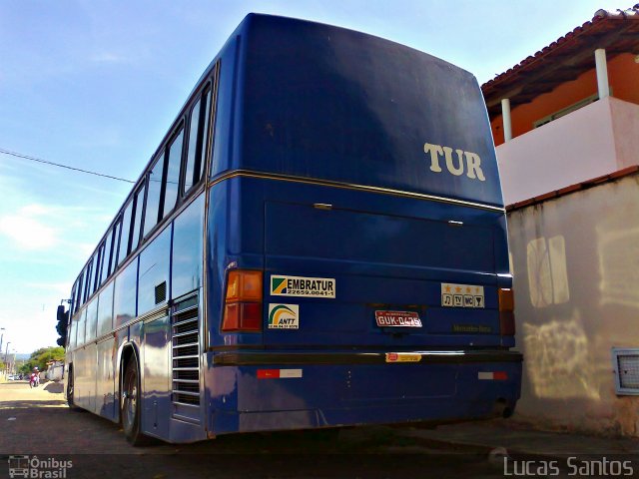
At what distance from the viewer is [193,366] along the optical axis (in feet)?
14.7

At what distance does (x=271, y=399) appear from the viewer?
13.2 ft

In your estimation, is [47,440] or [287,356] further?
[47,440]

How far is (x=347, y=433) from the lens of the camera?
729 centimetres

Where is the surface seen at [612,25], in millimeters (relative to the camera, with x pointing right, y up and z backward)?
(4660, 3405, -9469)

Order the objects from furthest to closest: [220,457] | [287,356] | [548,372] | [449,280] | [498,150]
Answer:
1. [498,150]
2. [548,372]
3. [220,457]
4. [449,280]
5. [287,356]

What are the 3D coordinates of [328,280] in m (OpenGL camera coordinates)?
(0.07, -0.31, -4.41)

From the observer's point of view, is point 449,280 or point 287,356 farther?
point 449,280

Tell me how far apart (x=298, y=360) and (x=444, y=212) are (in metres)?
1.91

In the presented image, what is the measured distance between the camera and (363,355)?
4.39 m

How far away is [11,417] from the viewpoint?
1191cm

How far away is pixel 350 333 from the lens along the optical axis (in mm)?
4430

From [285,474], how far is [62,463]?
249 cm

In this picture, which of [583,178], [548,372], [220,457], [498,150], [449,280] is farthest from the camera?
[498,150]

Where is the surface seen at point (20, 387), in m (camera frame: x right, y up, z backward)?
(-21.80, -10.81, -43.41)

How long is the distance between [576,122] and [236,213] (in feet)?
25.0

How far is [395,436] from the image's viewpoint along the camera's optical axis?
694 centimetres

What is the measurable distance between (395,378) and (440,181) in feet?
5.88

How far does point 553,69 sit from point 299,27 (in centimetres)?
764

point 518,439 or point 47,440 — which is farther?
point 47,440

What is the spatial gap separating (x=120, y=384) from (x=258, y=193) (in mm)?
4266

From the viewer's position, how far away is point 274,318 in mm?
4141

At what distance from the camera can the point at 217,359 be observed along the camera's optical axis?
13.2 ft
